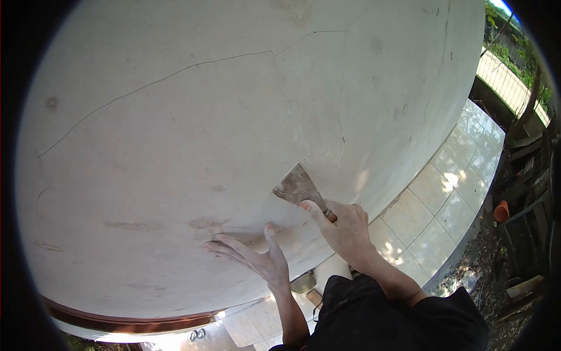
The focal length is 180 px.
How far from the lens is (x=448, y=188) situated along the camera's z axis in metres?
1.268

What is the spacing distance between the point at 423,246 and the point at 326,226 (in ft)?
4.852

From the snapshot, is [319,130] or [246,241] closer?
[319,130]

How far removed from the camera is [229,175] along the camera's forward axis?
0.613 ft

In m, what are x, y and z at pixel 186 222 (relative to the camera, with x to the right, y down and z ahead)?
(-0.131, 0.054, 0.196)

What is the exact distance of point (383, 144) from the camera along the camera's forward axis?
1.238ft

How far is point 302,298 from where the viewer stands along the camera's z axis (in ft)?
4.378

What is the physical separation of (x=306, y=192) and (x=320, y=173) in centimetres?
6.0

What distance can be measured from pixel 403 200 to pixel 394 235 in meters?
0.332

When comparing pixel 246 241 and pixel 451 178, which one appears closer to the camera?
pixel 246 241

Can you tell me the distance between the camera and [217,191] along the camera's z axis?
0.191 metres

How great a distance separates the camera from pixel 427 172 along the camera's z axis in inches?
55.09

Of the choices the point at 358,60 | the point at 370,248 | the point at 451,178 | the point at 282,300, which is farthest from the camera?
the point at 451,178

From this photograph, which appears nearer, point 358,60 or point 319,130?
point 358,60

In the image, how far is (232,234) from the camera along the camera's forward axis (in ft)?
0.923

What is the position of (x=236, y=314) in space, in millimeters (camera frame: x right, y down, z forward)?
(-560, 1413, 1426)

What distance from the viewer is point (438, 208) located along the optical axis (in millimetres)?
1216

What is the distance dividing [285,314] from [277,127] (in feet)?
1.248

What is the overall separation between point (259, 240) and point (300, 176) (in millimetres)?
183

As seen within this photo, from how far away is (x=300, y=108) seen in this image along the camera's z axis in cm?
17.7

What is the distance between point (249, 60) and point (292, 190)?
18.2 cm

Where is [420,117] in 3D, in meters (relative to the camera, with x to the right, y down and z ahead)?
(0.401, -0.191, 0.424)

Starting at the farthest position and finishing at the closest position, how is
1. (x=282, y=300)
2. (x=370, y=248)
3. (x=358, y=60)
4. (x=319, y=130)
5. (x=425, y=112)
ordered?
(x=425, y=112), (x=282, y=300), (x=370, y=248), (x=319, y=130), (x=358, y=60)
